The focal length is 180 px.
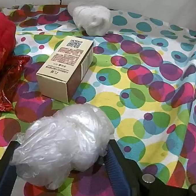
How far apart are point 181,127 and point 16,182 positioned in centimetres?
12.7

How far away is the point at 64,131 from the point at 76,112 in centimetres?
1.6

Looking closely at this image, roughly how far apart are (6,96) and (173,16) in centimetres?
28.2

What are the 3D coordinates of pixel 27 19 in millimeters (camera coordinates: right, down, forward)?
(-110, -131, 255)

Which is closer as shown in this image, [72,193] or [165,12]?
[72,193]

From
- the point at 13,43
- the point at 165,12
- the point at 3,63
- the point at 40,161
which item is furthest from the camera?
the point at 165,12

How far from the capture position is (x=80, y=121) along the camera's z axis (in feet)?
0.35

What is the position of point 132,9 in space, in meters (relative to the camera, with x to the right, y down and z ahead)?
(0.063, -0.146, 0.269)

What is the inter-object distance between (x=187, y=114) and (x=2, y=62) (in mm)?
164

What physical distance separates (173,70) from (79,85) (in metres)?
0.11

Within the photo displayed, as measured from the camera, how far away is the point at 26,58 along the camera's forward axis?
0.17m

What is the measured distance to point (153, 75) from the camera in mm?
185

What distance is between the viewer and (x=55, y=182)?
0.10m

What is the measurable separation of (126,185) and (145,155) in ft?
0.18

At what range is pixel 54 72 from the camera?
139 mm

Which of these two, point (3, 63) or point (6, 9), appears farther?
point (6, 9)

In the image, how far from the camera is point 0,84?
5.50 inches

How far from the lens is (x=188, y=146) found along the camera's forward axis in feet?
0.44

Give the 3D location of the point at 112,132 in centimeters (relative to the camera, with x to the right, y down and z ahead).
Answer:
(1.0, 2.4, 12.3)

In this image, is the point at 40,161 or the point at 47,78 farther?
the point at 47,78

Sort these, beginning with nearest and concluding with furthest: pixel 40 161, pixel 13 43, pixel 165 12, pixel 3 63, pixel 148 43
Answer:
pixel 40 161, pixel 3 63, pixel 13 43, pixel 148 43, pixel 165 12

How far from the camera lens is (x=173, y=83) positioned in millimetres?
178

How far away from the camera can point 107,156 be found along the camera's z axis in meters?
0.11
